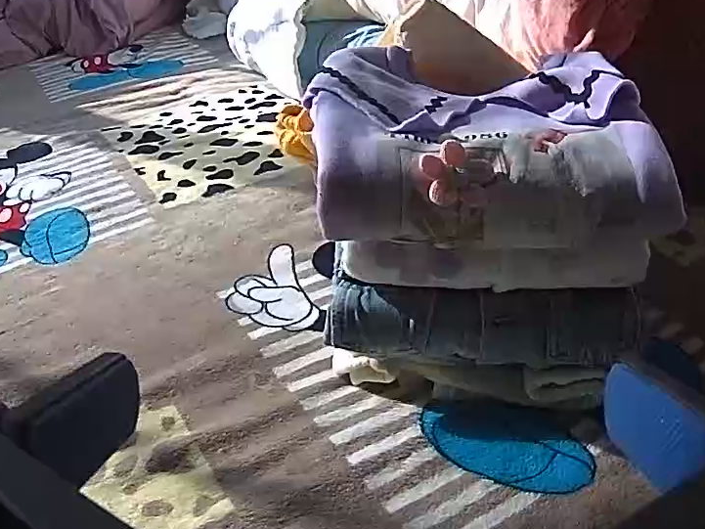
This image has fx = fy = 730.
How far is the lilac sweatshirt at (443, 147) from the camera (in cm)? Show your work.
Actual span: about 22.0 cm
Edge pixels: (314, 144), (666, 153)
Span in the image = sqrt((666 - 314)^2 + (153 - 144)^2) = 352 px
Depth = focal length * actual span / span in the image = 730 * 22.0 / 352 = 45.6 cm
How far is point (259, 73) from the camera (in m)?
1.141
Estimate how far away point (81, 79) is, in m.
1.181
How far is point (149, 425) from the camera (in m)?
0.493
